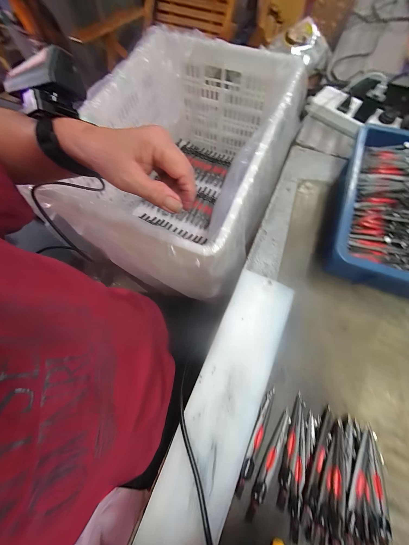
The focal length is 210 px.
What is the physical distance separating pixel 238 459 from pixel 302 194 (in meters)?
0.460

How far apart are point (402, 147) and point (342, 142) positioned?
116mm

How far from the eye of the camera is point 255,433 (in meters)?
0.271

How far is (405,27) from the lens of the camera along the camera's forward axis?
1.951 ft

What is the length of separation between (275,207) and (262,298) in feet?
0.642

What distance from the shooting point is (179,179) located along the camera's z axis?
0.198m

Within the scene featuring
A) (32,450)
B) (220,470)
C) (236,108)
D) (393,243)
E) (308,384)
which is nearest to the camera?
(32,450)

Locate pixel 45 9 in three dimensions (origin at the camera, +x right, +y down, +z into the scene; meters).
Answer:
(-1.174, -1.936, 1.556)

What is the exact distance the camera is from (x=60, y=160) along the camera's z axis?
21.4 centimetres

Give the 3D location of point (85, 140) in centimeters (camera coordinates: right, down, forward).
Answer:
(-10.8, -12.0, 18.9)

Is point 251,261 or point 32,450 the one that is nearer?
point 32,450

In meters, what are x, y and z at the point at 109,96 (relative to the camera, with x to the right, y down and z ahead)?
(-0.189, -0.350, 0.416)

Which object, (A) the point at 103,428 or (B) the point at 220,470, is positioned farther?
(B) the point at 220,470

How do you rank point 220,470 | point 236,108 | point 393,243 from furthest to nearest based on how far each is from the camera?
point 236,108 → point 393,243 → point 220,470

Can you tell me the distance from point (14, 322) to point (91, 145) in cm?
16.3

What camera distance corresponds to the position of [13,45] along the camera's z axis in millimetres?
1488

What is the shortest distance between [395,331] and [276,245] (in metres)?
0.228

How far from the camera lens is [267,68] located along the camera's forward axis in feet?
1.485

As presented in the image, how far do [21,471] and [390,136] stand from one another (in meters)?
0.641

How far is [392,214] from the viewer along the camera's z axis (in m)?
0.339

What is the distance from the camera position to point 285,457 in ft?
0.862

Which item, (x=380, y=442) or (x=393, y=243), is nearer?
(x=380, y=442)

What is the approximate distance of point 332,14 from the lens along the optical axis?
2.359 feet
